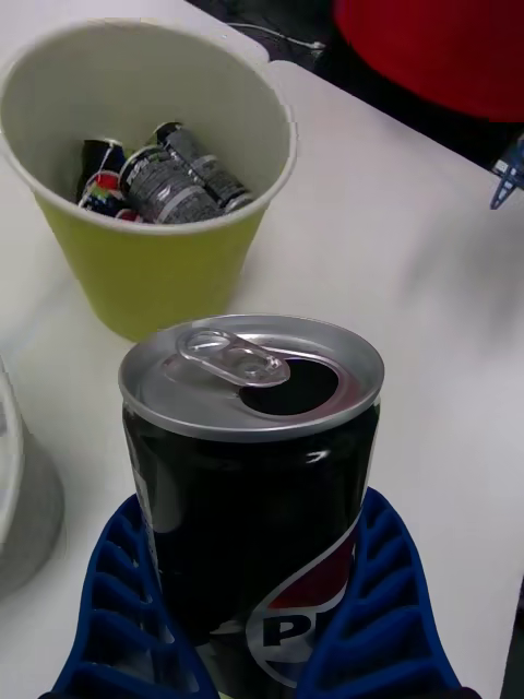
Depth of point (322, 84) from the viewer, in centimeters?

72.0 centimeters.

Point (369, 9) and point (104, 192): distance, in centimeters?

58.6 centimeters.

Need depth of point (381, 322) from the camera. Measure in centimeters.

54.5 centimeters.

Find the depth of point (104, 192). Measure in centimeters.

35.2 centimeters.

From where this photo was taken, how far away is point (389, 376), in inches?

20.3 inches.

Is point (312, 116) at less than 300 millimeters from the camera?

No.

